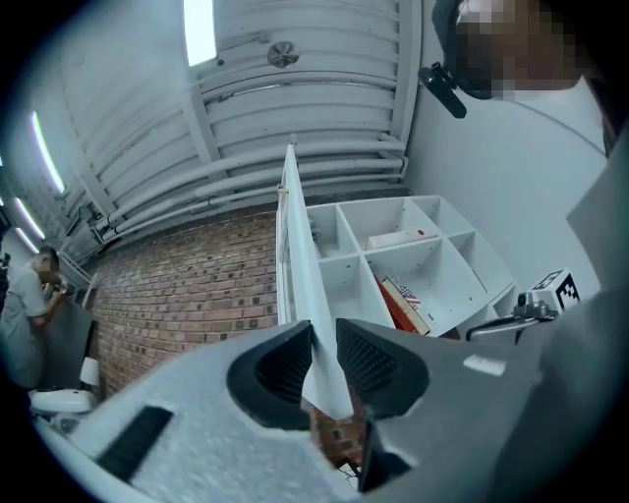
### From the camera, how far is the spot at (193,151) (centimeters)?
104.4 cm

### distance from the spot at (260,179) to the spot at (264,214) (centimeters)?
29.5 cm

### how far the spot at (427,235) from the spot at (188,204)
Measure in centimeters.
181.4 cm

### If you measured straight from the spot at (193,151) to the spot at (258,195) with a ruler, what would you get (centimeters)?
86.3 cm

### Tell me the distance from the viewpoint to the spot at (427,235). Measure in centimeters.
54.4 cm

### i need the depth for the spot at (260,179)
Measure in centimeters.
108.9 cm

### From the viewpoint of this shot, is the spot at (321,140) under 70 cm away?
Nope

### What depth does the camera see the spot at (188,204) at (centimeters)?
110.5 cm

